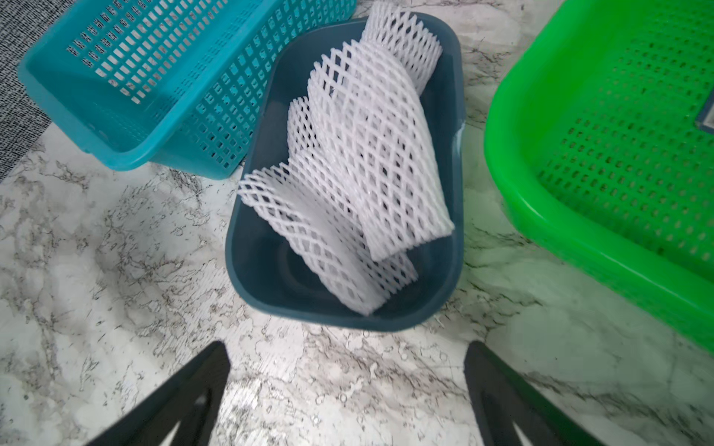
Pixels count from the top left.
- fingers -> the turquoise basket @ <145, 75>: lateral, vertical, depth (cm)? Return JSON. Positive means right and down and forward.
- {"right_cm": -27.6, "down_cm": -9.7, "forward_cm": 31.5}
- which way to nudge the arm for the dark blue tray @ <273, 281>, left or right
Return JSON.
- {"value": "left"}
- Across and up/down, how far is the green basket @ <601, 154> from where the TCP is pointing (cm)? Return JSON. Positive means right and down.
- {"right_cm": 20.6, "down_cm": -3.9}
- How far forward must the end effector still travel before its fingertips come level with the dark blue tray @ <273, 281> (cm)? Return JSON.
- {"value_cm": 10.5}
